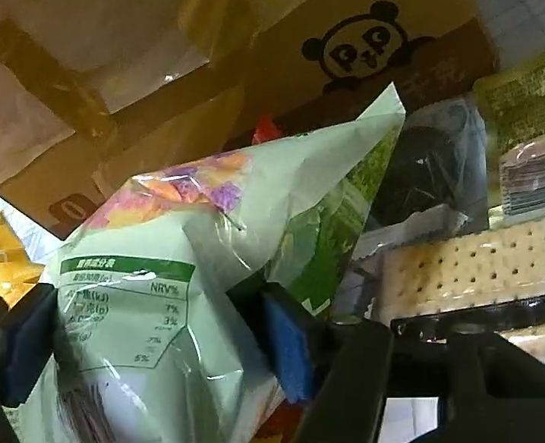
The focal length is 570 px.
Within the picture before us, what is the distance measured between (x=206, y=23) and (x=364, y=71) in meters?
0.084

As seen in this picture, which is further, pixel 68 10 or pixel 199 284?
pixel 68 10

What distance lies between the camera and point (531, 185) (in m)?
0.197

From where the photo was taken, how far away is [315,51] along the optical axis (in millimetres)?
231

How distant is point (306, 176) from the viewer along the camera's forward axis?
14.0cm

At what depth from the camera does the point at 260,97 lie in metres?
0.250

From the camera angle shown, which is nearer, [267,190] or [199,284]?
[199,284]

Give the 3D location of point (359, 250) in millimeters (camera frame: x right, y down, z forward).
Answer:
(35, 12, 222)

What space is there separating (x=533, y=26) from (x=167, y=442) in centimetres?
23.9

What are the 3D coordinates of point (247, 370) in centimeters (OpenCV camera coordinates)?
(-0.4, 3.0, 11.2)

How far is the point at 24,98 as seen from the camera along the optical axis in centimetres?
25.0

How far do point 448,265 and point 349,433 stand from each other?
135mm

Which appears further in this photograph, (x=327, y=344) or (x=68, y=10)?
(x=68, y=10)

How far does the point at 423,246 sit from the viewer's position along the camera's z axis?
0.202 meters

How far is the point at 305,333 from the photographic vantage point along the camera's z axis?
3.90 inches

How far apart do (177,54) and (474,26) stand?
13.0 cm

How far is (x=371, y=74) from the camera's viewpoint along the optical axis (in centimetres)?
24.1

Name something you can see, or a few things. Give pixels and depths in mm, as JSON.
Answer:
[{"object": "dark wrapped snack", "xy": [424, 171], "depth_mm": 234}, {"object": "cracker pack", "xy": [508, 292], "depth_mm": 170}, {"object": "pale green snack bag", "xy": [181, 261], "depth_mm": 117}]
